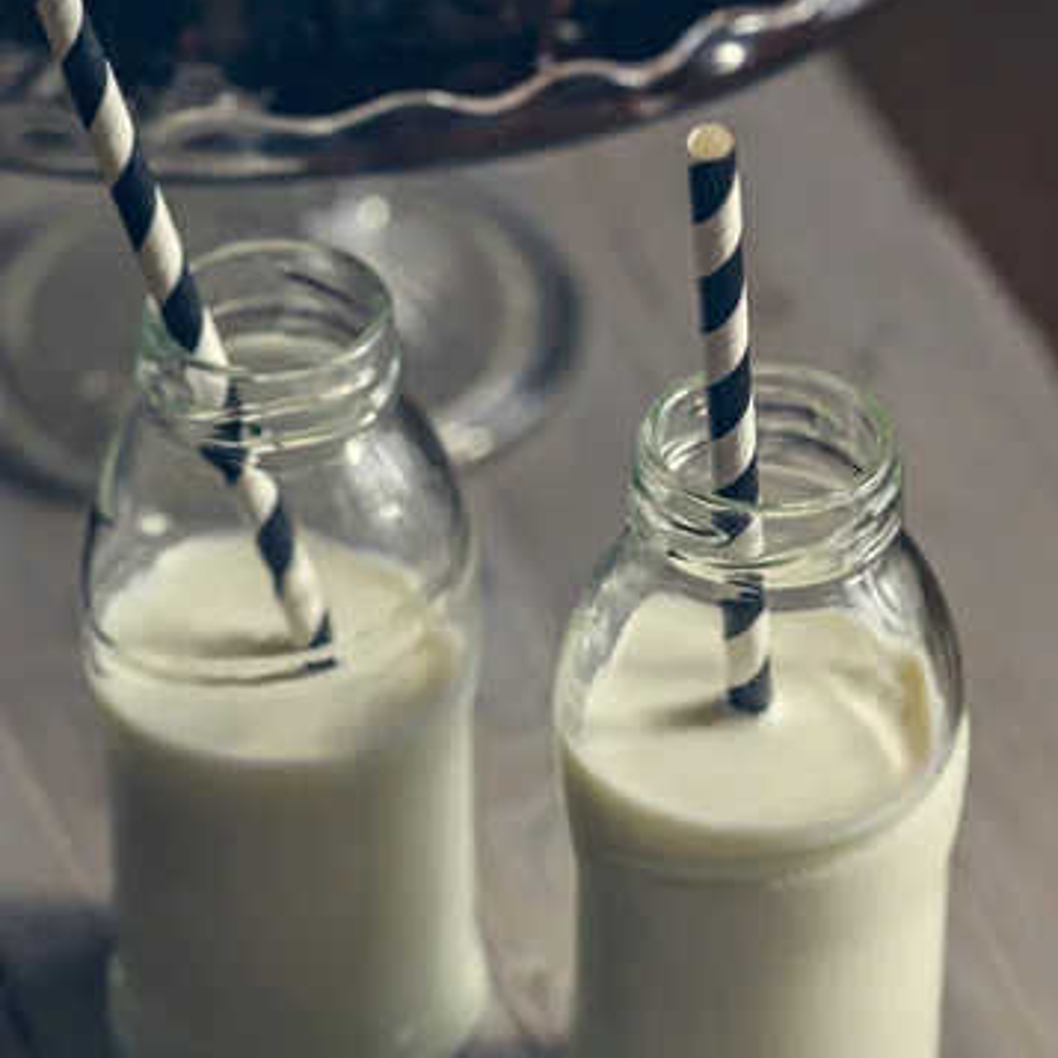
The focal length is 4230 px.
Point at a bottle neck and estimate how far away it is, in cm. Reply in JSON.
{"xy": [795, 481], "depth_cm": 60.1}
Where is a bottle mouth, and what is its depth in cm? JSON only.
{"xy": [280, 342], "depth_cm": 62.1}
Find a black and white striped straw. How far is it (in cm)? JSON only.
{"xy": [730, 398], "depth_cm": 56.1}
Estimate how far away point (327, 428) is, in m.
0.600
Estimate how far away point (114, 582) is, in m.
0.618
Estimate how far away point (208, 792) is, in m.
0.607
